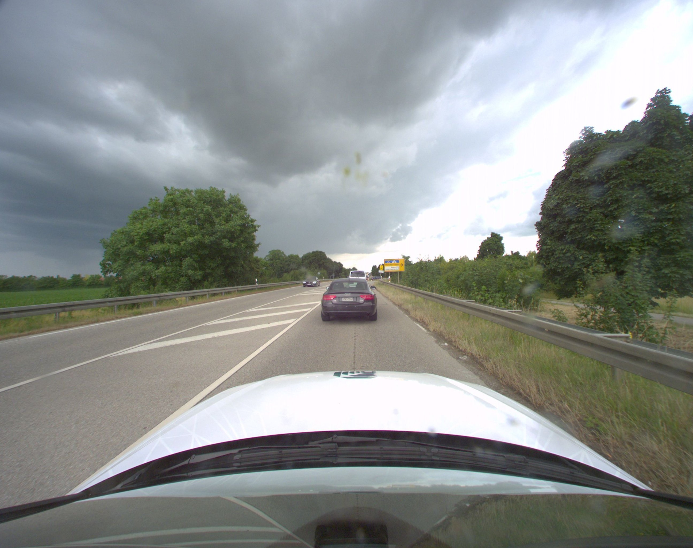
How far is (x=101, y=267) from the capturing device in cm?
2109

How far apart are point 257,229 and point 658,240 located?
2579 centimetres

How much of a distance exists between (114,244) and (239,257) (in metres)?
8.65

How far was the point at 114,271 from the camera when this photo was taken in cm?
1865

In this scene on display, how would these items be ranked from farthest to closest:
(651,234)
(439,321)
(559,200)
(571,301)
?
1. (559,200)
2. (651,234)
3. (439,321)
4. (571,301)

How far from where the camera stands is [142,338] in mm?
6469

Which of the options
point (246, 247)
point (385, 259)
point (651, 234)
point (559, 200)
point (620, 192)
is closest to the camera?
point (651, 234)

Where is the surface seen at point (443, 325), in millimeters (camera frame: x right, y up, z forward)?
(2362, -1345, 6680)

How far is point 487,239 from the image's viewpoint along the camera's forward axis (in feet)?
121

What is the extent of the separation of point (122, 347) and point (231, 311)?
554 cm

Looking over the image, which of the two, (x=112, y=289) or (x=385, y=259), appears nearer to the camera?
(x=112, y=289)

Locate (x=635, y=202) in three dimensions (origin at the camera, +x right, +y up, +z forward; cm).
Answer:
(871, 213, 796)

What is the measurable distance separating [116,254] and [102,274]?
2269mm

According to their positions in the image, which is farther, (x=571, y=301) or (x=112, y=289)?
(x=112, y=289)

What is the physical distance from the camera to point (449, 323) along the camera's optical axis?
6609 mm

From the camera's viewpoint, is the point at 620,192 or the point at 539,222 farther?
the point at 539,222

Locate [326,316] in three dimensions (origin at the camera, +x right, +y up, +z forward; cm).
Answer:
(-80, -138, 823)

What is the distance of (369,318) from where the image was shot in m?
8.35

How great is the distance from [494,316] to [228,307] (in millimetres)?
11720

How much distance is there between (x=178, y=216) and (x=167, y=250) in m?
5.97

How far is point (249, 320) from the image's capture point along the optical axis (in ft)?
29.1

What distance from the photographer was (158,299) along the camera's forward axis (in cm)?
1231

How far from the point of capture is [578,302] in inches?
220
